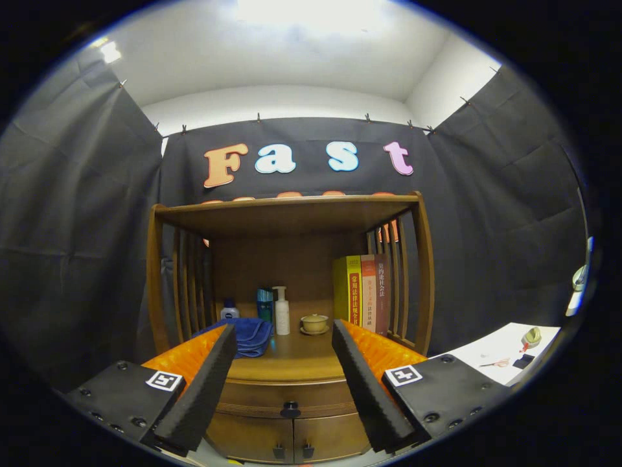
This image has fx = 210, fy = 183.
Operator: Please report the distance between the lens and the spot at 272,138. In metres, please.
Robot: Its depth is about 1.271 metres.
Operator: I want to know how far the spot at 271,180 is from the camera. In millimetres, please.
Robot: Depth: 1185 millimetres.
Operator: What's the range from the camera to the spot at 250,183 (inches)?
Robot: 46.0 inches.
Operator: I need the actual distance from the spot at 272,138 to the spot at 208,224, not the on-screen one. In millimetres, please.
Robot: About 1060 millimetres, straight-line.
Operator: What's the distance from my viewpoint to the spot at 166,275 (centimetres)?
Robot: I'd say 88.5 centimetres.
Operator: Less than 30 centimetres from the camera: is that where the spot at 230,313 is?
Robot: No.
